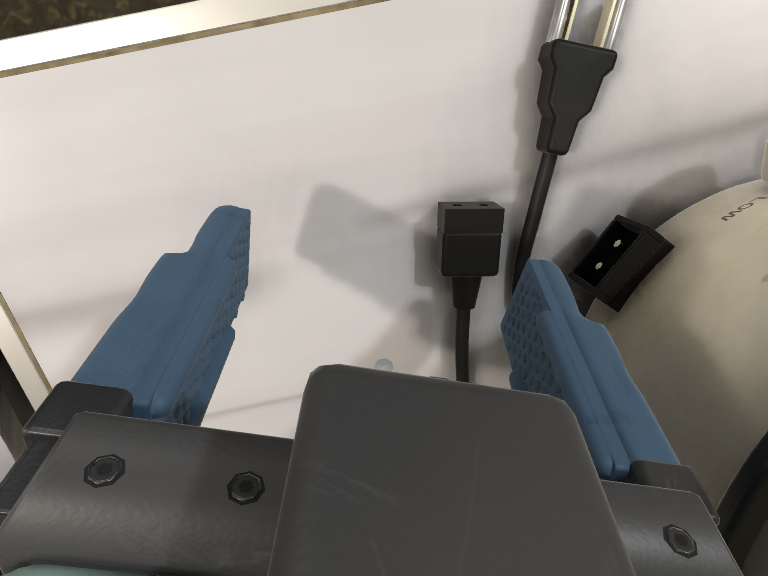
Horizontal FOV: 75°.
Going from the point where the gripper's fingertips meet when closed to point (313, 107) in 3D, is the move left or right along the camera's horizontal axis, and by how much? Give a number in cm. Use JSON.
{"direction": "left", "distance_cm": 2.5}

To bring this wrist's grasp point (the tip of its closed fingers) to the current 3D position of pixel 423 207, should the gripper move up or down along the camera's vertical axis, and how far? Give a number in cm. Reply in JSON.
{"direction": "up", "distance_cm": 2.6}

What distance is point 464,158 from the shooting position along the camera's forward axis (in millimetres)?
187

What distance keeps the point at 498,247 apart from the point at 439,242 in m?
0.022

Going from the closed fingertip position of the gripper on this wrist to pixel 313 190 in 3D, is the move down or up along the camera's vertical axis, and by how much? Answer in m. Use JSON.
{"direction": "up", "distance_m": 0.031}

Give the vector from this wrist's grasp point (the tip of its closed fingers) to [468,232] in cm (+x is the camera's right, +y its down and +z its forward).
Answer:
(3.0, -1.5, 2.3)

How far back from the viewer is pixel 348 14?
0.551 feet

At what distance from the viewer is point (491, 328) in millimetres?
211

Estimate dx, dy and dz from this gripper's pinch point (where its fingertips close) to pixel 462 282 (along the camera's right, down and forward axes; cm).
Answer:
(3.0, 0.3, 3.1)

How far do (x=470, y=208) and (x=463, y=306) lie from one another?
0.039 metres

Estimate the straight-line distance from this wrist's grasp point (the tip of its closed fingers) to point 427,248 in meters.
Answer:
0.044

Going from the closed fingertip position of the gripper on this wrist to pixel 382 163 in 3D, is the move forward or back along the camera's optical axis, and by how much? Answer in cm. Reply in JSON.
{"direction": "forward", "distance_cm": 2.7}

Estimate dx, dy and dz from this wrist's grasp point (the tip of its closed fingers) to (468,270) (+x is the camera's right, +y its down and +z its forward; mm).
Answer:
(31, -1, 28)

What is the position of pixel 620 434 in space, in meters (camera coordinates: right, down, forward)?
(0.047, 0.029, 0.099)

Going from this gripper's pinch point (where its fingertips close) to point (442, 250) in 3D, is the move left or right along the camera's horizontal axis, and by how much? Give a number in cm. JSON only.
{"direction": "right", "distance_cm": 2.1}

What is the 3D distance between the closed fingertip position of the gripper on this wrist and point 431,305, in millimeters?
53

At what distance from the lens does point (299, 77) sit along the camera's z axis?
17.3cm

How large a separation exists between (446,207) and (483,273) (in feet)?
0.094

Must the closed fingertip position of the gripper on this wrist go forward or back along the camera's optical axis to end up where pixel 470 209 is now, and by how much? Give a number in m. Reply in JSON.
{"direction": "forward", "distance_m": 0.020}

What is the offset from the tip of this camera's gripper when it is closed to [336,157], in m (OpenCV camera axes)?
(-0.018, -0.043, 0.025)
